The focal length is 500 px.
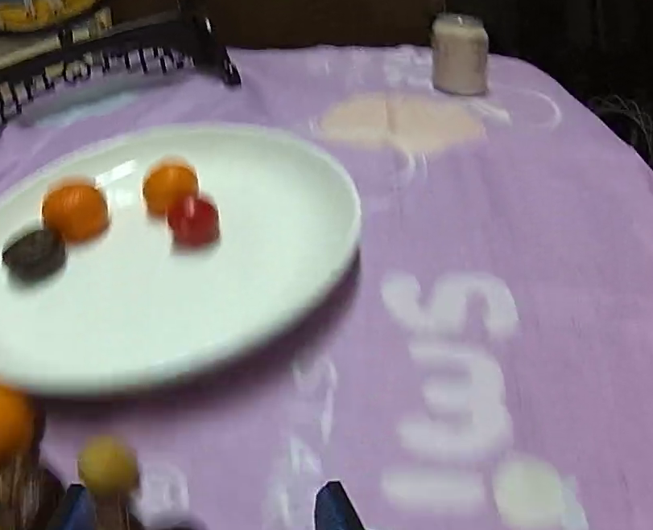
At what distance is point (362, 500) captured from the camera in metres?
0.17

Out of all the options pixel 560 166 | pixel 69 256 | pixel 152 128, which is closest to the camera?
pixel 69 256

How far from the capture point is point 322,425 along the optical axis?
0.646 ft

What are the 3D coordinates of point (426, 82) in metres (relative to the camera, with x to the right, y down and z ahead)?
(0.130, -0.227, 0.577)

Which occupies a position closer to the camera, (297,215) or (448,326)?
(448,326)

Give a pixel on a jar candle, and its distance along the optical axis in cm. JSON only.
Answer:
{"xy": [459, 51], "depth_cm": 50.6}

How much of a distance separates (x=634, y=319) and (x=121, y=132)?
48.7 cm

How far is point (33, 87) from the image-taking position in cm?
53.8

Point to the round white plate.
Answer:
[295,295]

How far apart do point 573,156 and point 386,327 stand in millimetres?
288

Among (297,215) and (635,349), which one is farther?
(297,215)

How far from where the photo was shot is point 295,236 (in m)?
0.29

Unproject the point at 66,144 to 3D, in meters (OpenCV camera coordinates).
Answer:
(-0.273, -0.145, 0.481)

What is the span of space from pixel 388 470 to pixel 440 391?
0.153 ft

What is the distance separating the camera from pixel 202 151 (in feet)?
1.20

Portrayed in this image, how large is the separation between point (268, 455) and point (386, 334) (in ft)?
0.28

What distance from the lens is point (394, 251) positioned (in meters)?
0.29

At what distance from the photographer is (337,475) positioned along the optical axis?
17.8 centimetres

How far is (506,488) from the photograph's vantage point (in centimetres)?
17.1

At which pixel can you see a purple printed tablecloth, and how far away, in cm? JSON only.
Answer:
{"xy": [577, 343], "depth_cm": 23.1}
